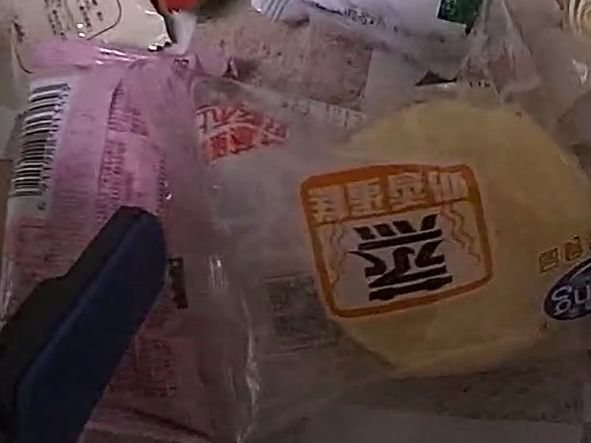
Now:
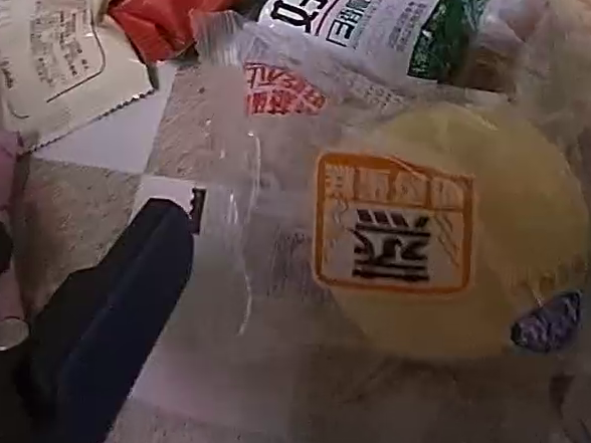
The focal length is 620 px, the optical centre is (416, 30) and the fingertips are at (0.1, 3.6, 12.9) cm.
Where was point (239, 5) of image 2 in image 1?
out of view
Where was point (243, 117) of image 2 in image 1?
[267, 62]
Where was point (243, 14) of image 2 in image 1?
out of view
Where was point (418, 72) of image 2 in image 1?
[449, 15]
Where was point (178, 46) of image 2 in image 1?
out of view
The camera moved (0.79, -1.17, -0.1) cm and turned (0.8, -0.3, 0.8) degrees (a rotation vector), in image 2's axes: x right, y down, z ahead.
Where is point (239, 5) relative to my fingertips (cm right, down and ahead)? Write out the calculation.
Match in image 1: out of view, so can't triangulate
Depth by eye ≈ 17.1 cm
Right of the camera = (x − centre x) × depth / focal length = (239 − 416) × 17.1 / 620 = -4.9 cm
Down from the camera = (y − centre y) × depth / focal length = (5 − 30) × 17.1 / 620 = -0.7 cm
From the fingertips = (right, down, depth) − fingertips = (-4.9, -0.7, 17.1) − (0.1, 3.6, 12.9) = (-5.0, -4.3, 4.2) cm
Between the fingers? no
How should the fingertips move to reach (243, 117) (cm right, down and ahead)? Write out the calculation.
Match in image 1: (267, 62)
Lens distortion: small
Without the rotation = (267, 62) rotated by (-0.8, 0.3, -0.8) degrees = (271, 73)
Parallax in y = 73 − 117 = -44 px
Pixels from centre = 73 − 30 = 43 px
Depth = (focal length × move down − pixels from centre × move ahead) / parallax = (620 × (-1.17) − 43 × (-0.1)) / (-44) = (-725.4 − (-4.3)) / (-44) = -721.1 / (-44) = 16.4 cm
Right of the camera ≈ -4.7 cm
Down from the camera ≈ 2.4 cm
From the fingertips = (right, down, depth) − fingertips = (-4.7, 2.4, 16.4) − (0.1, 3.6, 12.9) = (-4.8, -1.2, 3.5) cm
Between the fingers? no
